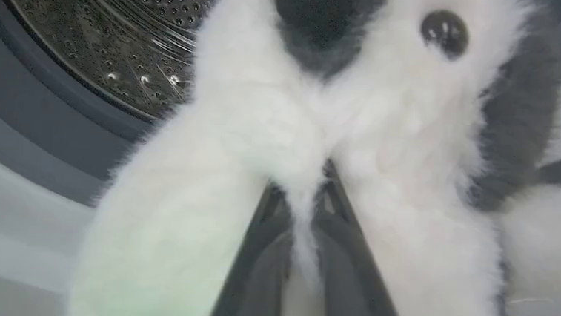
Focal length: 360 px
> What's farther from the viewpoint: the point at (389, 25) or the point at (74, 205)?
Looks like the point at (74, 205).
> Of the point at (382, 141) and the point at (20, 300), which sits deeper in the scene?
The point at (20, 300) is further.
> Need to know how much deeper the point at (35, 238) is than the point at (242, 28). (in inches) No need to be exact.
Close to 6 in.
